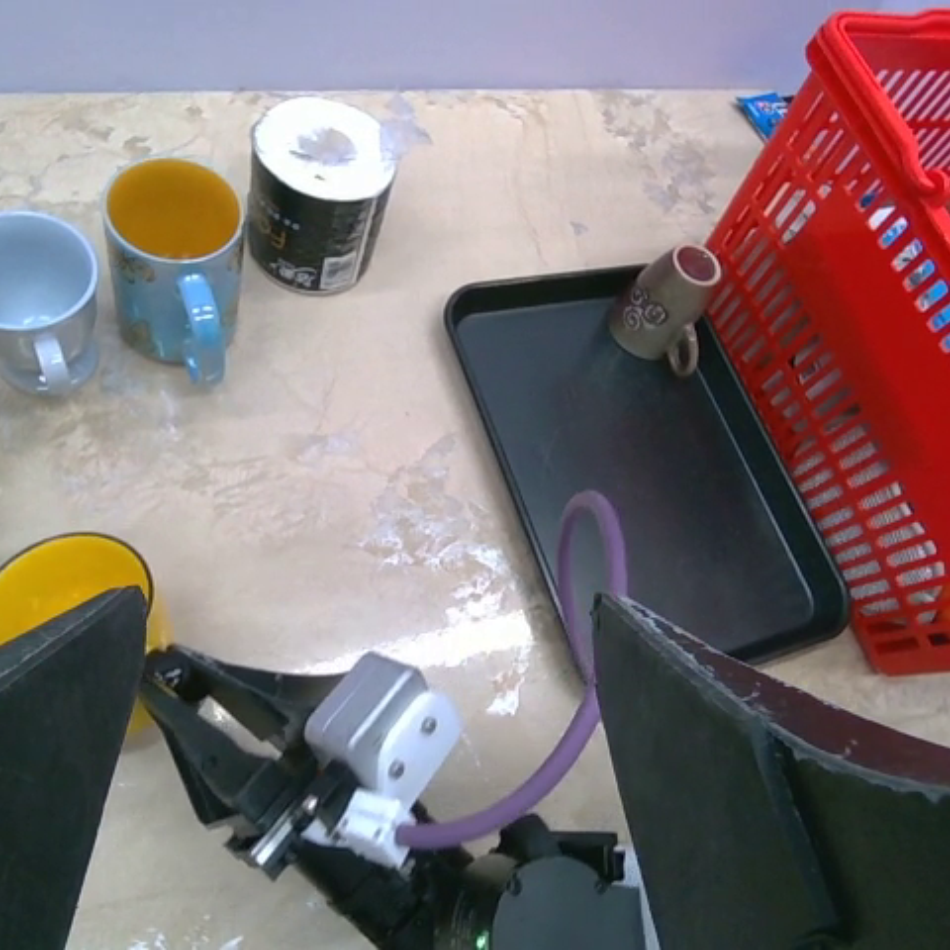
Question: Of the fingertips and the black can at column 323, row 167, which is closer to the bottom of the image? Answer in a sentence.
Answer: The fingertips are nearer the bottom of the image than the black can at column 323, row 167.

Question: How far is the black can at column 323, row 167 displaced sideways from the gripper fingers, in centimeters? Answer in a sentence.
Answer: In the left-right direction, the black can at column 323, row 167 is displaced from the claw by 4.6 cm to the left.

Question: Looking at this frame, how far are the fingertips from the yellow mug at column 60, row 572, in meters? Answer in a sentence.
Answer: From the fingertips, the distance to the yellow mug at column 60, row 572 comes to 0.309 m.

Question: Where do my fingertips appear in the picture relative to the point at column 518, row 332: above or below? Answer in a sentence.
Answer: The fingertips appear below the point at column 518, row 332 in the picture.

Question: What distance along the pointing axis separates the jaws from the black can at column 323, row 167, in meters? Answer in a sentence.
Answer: Along where the gripper points, the separation between its tips and the black can at column 323, row 167 is 0.425 m.

